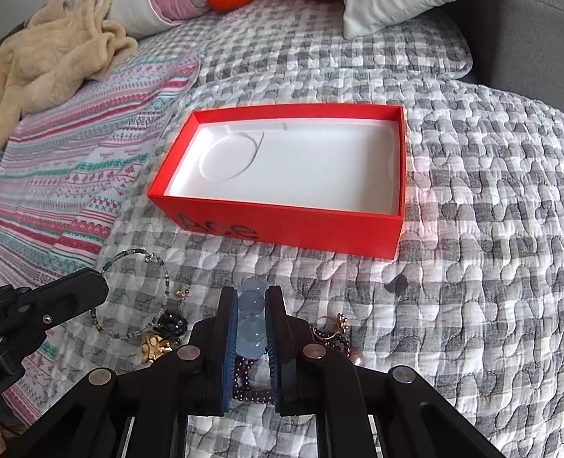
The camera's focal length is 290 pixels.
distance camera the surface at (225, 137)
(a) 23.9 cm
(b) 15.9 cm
a
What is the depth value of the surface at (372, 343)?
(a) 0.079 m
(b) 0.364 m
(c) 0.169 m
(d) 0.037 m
c
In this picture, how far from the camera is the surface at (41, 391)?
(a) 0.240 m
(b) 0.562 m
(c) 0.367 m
a
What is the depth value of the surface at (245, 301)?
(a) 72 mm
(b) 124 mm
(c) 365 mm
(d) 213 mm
b
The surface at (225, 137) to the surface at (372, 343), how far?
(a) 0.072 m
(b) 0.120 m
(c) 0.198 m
c
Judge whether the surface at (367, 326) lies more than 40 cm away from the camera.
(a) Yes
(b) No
b
